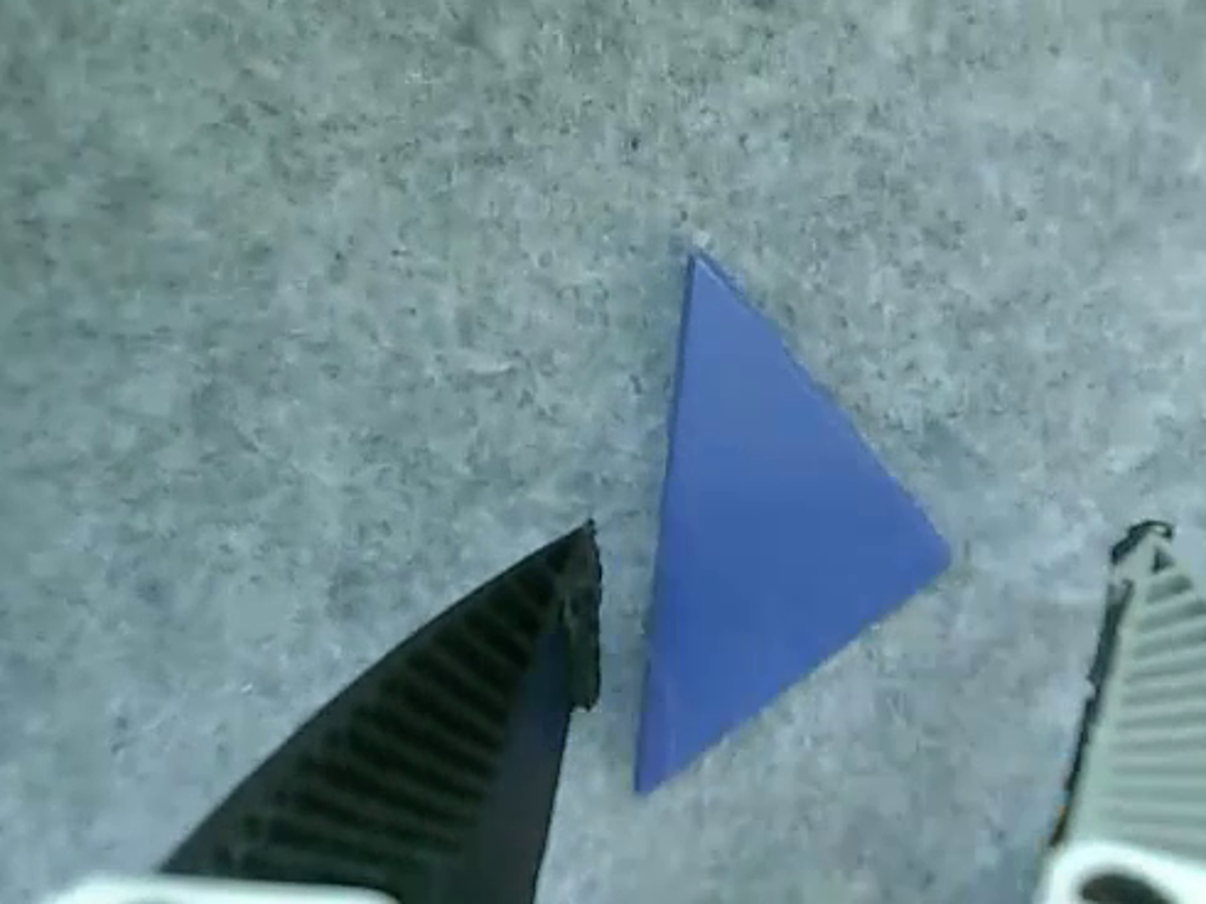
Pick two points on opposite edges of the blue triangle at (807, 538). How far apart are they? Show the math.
True size ≈ 3.5 cm
Endpoints: (660, 523), (948, 554)
Size in the image = √((948 − 660)² + (554 − 523)²) = 290 px
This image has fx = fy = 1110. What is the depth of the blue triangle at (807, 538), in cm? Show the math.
Distance = focal length × true size ÷ size in the image = 1110 × 3.5 ÷ 290 = 13.4 cm
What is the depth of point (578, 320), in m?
0.140
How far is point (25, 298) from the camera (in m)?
0.146
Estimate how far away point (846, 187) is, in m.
0.135
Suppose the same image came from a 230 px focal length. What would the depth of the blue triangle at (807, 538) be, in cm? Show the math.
Distance = focal length × true size ÷ size in the image = 230 × 3.5 ÷ 290 = 2.8 cm
